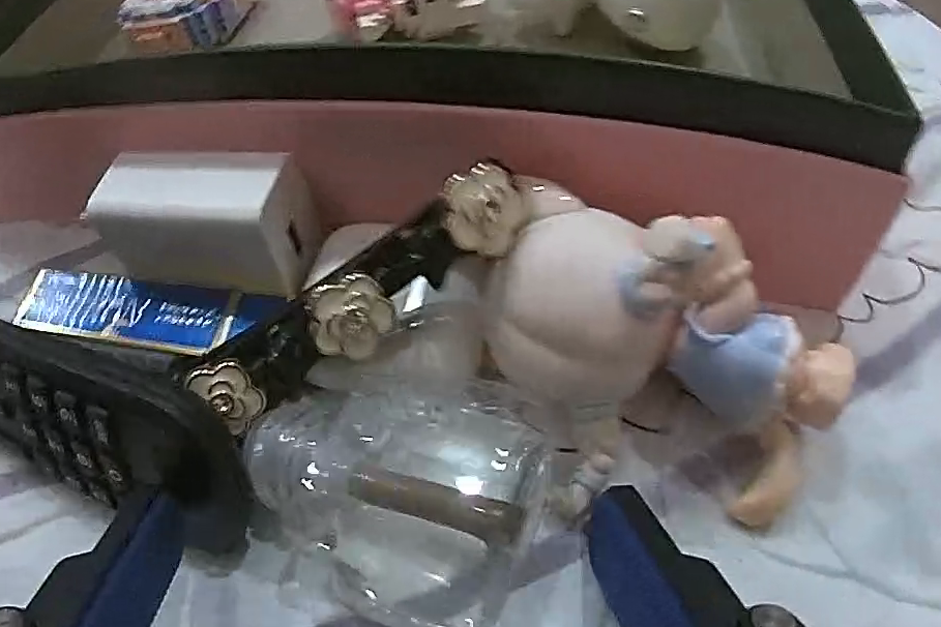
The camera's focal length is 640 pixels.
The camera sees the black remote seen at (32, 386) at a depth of 0.115 meters.
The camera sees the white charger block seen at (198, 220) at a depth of 0.135 meters.
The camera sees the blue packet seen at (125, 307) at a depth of 0.151 meters.
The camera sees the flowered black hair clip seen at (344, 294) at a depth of 0.110 meters.
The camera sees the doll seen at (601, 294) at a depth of 0.105 meters.
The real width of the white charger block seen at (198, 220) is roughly 0.032 meters.
